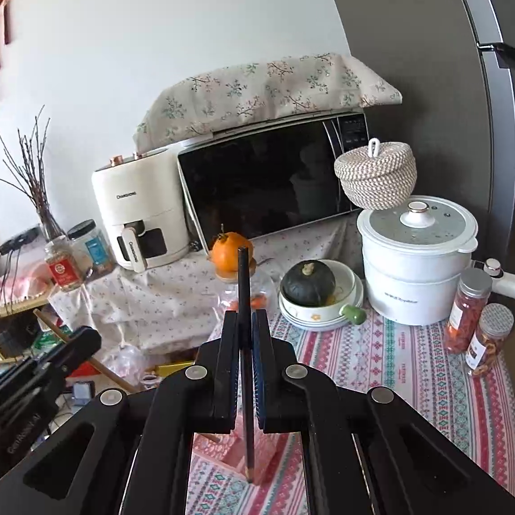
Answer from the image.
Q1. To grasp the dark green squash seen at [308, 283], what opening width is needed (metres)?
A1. Approx. 0.104 m

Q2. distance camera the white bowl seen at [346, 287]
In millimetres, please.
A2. Approx. 500 mm

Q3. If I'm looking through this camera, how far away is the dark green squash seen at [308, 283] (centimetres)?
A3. Approx. 49.4 cm

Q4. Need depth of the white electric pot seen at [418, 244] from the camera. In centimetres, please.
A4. Approx. 36.6 cm

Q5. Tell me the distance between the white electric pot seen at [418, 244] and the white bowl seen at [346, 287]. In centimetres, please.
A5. Approx. 17.3 cm

